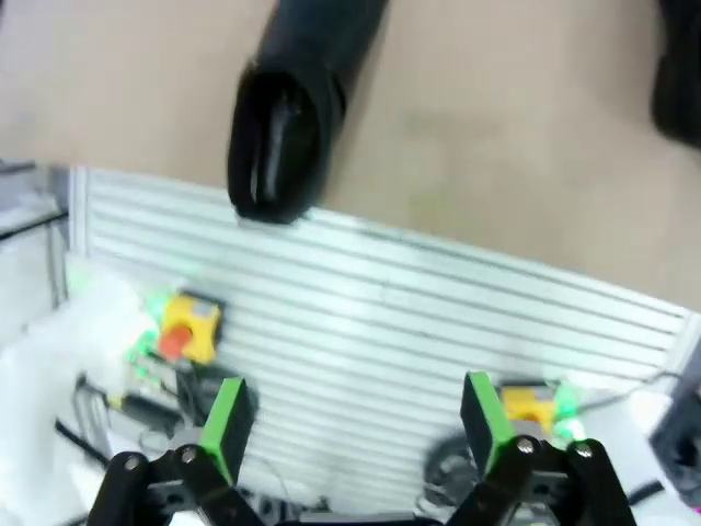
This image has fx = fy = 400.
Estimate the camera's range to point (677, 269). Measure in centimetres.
I'd say 31.5 centimeters.
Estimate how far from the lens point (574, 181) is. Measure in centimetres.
It's about 30.6 centimeters away.
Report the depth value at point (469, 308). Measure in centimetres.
Its depth is about 50.7 centimeters.
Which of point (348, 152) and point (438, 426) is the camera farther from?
Point (438, 426) is further.
